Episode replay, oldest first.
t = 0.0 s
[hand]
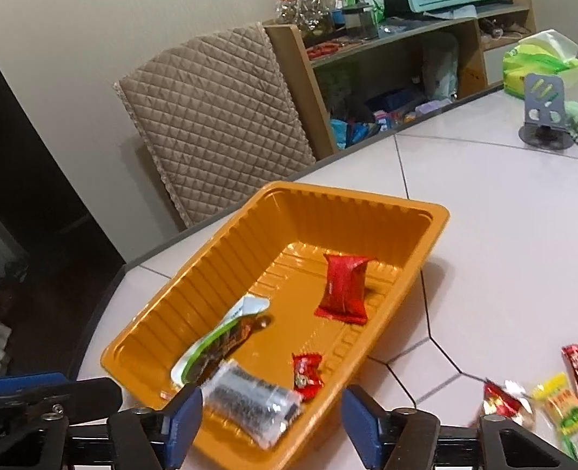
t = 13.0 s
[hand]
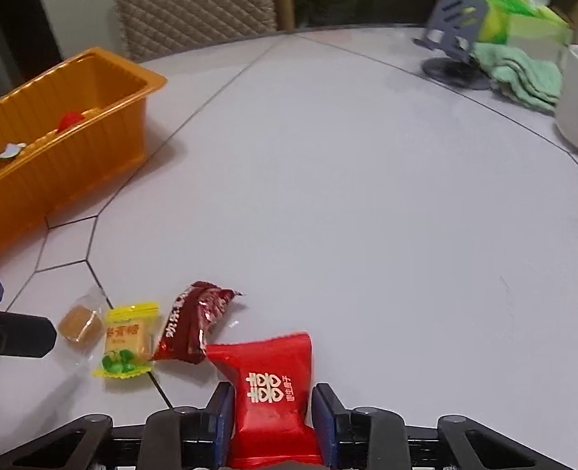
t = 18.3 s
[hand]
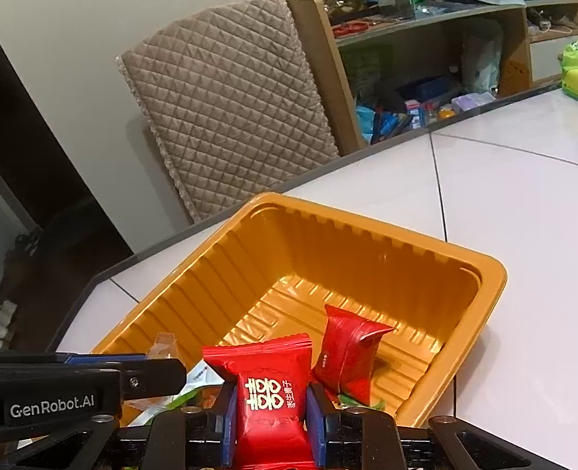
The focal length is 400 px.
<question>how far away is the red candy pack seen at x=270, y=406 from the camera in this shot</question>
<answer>12.3 centimetres</answer>
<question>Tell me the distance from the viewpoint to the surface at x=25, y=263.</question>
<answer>227.9 centimetres</answer>
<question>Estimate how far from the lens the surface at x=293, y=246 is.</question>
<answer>34.0 centimetres</answer>
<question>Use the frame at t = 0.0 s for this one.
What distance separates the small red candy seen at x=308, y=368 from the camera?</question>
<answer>31.1 centimetres</answer>
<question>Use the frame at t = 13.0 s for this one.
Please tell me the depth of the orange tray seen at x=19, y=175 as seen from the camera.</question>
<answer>24.2 centimetres</answer>
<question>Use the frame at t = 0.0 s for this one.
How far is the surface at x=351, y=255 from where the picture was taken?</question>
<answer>42.7 centimetres</answer>
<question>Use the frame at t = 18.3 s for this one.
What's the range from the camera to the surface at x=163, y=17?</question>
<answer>99.8 centimetres</answer>
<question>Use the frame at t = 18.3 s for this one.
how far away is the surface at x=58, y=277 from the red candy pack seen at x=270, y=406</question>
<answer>235.6 centimetres</answer>
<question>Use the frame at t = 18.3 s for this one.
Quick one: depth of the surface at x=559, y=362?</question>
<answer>21.9 centimetres</answer>
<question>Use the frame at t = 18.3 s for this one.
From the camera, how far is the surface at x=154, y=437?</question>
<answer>7.5 centimetres</answer>
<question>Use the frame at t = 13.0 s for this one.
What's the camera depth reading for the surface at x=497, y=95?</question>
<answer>37.3 centimetres</answer>
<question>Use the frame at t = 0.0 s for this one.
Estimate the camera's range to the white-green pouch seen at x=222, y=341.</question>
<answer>35.8 centimetres</answer>
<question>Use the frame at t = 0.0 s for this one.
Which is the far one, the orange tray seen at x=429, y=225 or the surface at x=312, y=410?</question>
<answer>the orange tray seen at x=429, y=225</answer>
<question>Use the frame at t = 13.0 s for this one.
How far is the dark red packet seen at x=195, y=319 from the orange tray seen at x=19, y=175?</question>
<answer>17.9 centimetres</answer>
